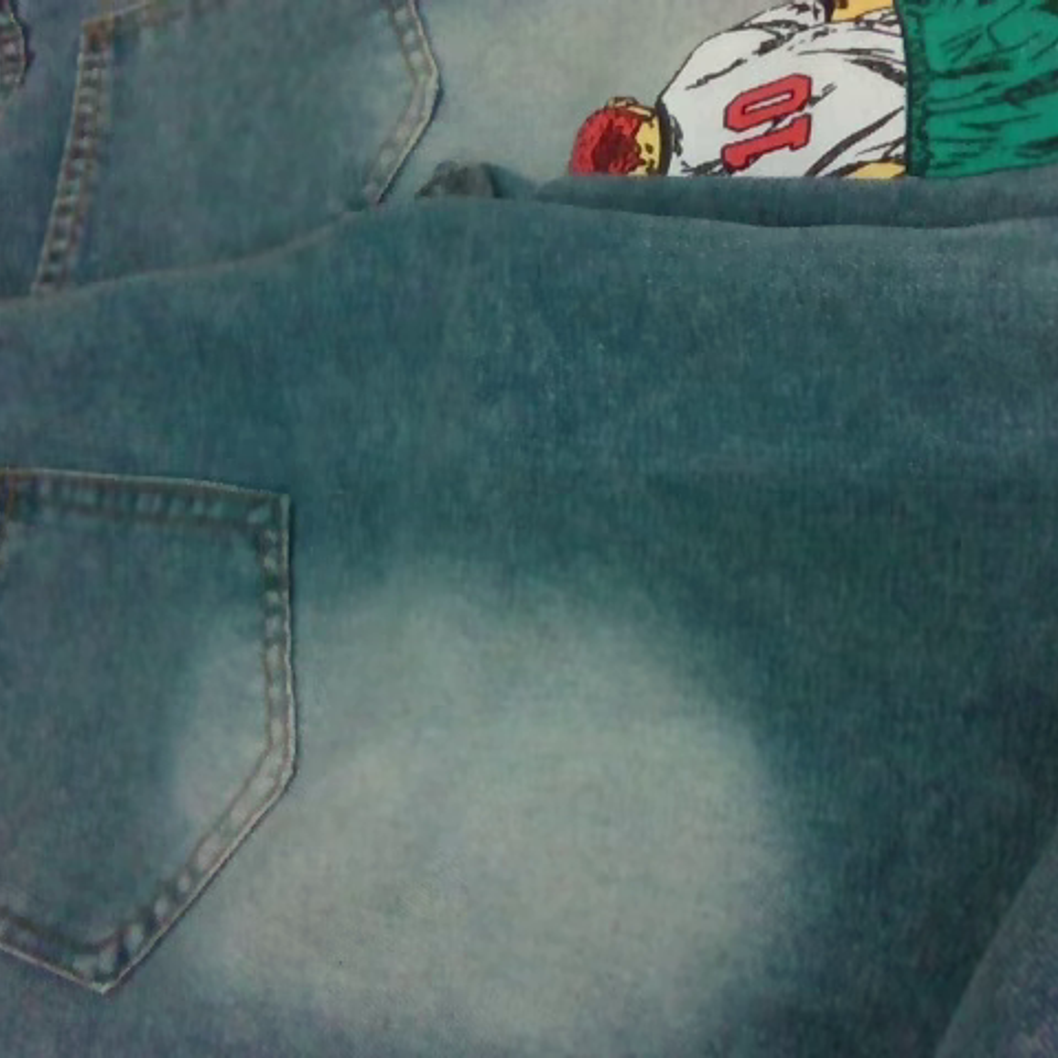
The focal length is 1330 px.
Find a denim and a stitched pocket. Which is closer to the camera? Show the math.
Denim: pixel (503, 611), depth ~ 27.3 cm
Stitched pocket: pixel (102, 699), depth ~ 31.0 cm
Depths: 27.3 < 31.0
Closer: denim
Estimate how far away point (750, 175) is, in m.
0.291
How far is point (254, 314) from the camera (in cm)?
30.8
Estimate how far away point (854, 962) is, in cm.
23.0
